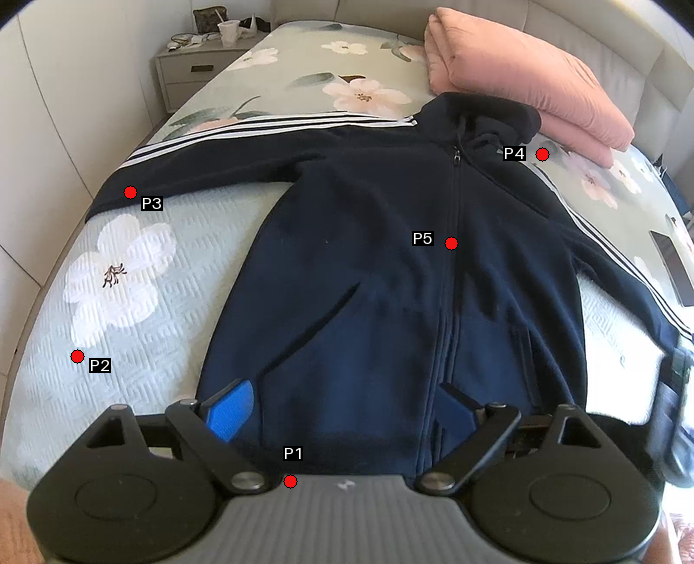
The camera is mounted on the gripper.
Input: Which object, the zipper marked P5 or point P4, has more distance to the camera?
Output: point P4
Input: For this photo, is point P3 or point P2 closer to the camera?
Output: point P2
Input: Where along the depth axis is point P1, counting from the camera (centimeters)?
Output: 6.0
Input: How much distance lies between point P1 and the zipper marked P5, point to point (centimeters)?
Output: 43.4
